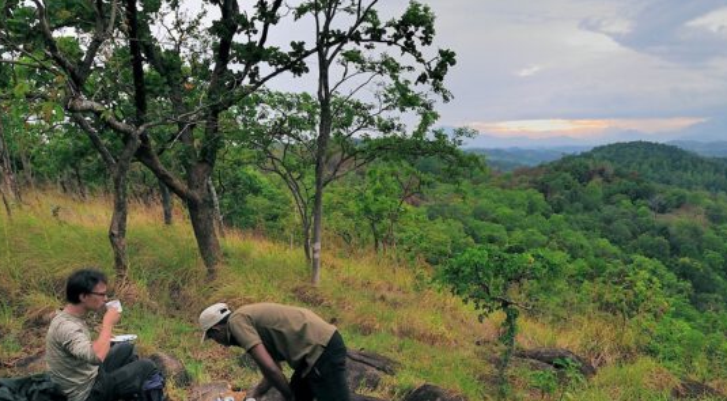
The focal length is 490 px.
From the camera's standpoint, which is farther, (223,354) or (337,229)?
(337,229)

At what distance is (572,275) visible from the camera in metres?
12.9

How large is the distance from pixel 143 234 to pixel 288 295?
2.96 meters

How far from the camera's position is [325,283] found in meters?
8.91

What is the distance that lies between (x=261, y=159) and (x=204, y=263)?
6.70 ft

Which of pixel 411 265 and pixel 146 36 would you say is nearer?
pixel 146 36

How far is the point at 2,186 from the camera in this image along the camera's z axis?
10040 millimetres

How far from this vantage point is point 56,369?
3.81 meters

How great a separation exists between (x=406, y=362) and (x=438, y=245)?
916cm

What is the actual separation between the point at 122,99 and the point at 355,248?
679 centimetres

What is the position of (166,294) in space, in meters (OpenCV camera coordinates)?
(-2.82, 1.38, 7.29)

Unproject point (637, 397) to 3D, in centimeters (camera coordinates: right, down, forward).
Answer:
(301, 216, 501)

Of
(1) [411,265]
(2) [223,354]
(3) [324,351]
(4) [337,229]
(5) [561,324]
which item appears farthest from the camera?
(4) [337,229]

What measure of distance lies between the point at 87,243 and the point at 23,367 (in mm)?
3130

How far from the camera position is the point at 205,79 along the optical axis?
819 cm

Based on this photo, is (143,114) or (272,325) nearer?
(272,325)

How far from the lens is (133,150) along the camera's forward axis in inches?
250

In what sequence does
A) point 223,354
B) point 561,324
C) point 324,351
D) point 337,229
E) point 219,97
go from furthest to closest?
point 337,229, point 561,324, point 219,97, point 223,354, point 324,351

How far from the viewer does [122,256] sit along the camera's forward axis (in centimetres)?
683

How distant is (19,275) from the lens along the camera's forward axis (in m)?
6.43

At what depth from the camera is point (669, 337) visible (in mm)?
7282

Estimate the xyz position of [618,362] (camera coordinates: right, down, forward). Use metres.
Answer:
(3.68, 2.33, 6.63)

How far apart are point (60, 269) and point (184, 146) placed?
8.01ft
